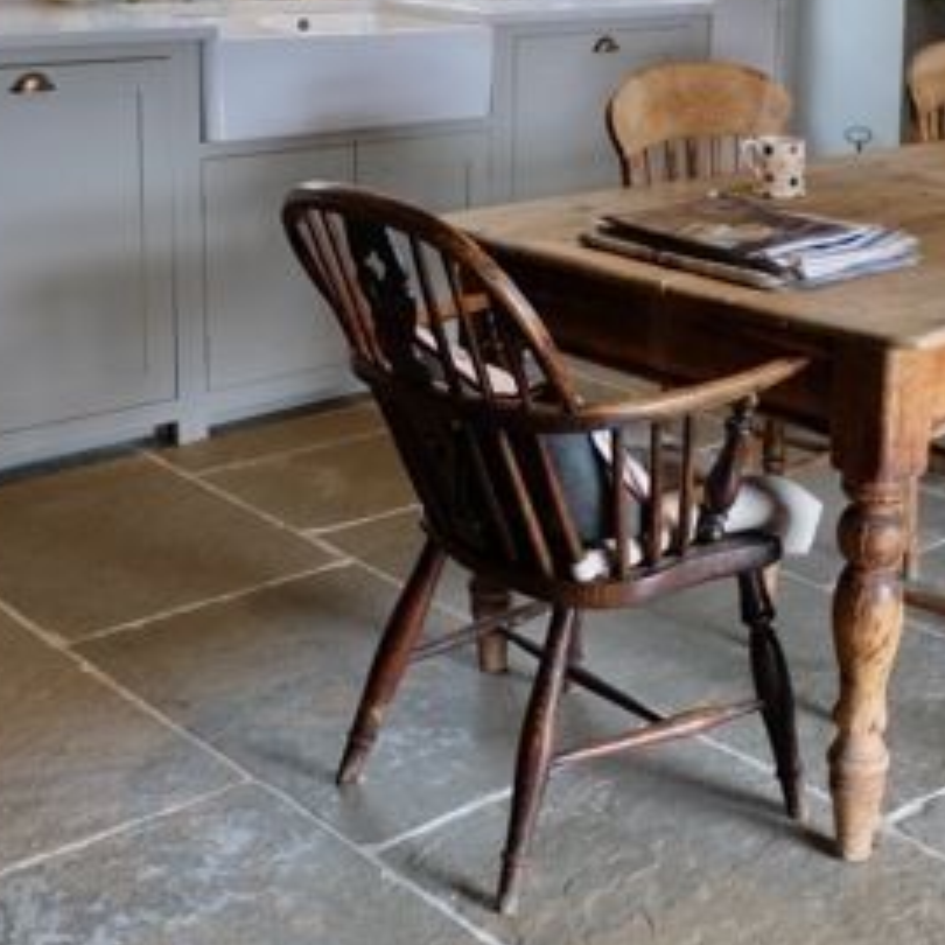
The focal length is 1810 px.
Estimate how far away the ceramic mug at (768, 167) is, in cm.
297.3
